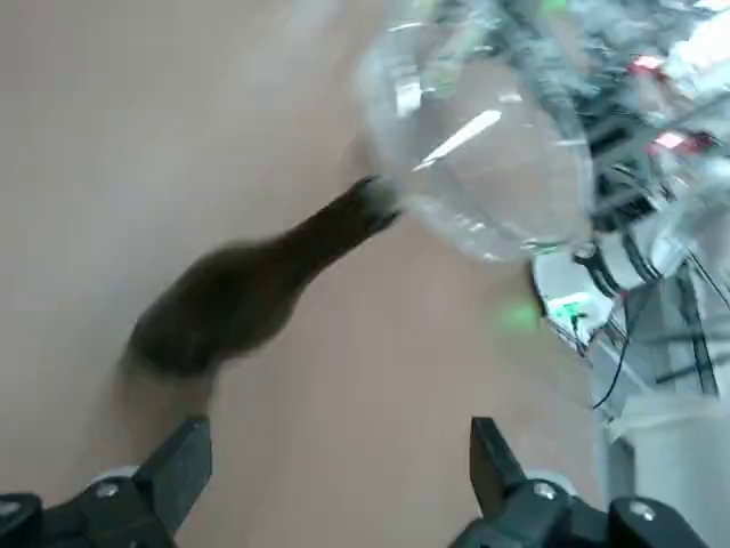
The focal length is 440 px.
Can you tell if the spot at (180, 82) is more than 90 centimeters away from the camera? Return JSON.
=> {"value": false}
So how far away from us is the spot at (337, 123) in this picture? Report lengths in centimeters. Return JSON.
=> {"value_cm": 69.6}
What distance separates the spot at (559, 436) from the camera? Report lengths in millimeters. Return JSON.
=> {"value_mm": 802}
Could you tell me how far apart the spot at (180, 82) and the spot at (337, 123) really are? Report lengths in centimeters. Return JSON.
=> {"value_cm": 24.3}
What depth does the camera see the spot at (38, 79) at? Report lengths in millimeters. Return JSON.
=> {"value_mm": 427}
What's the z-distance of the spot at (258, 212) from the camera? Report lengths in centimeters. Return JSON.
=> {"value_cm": 54.0}
